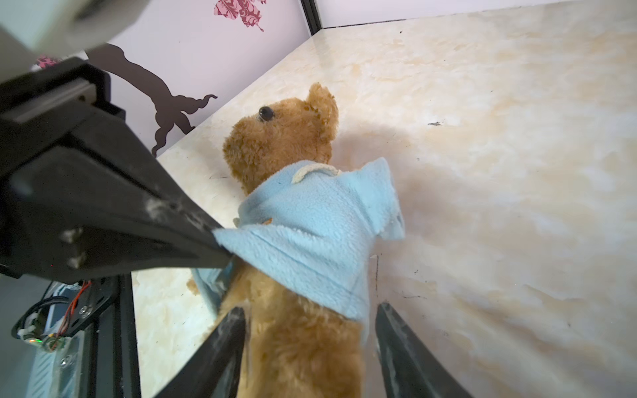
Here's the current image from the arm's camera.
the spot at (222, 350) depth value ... 0.073 m
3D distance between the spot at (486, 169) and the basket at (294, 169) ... no basket in this image
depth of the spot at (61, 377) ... 0.248 m
